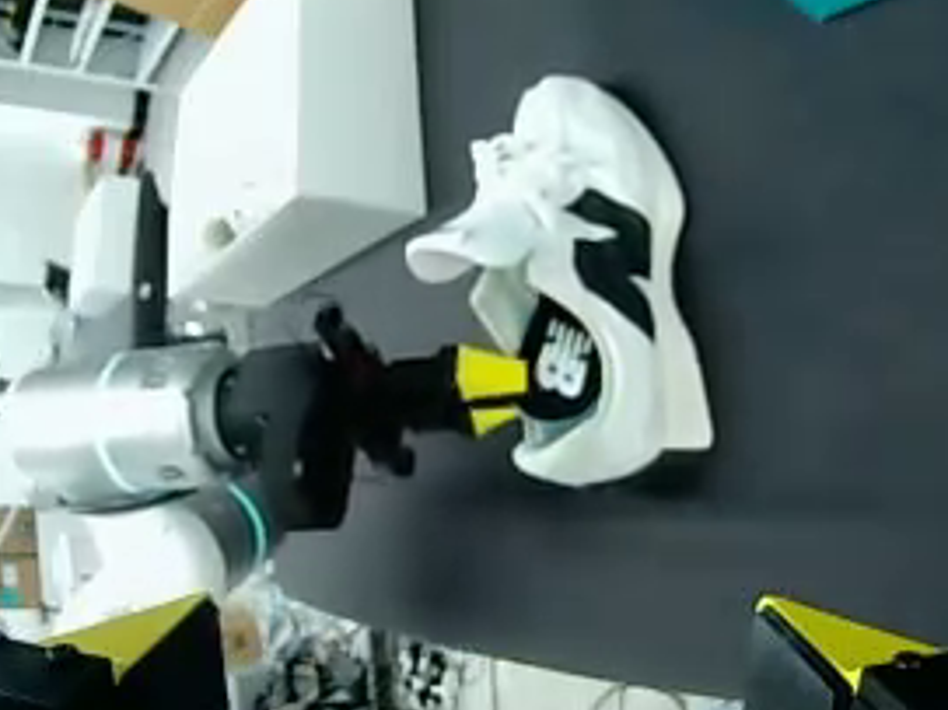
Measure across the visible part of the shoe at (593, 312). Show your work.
Physical size ≈ 23.4 cm
Endpoints: (498, 137), (668, 450)
Apparent size = √((668 - 498)² + (450 - 137)²) = 356 px
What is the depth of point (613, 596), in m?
0.50
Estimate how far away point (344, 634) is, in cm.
205.0
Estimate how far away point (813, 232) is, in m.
0.40
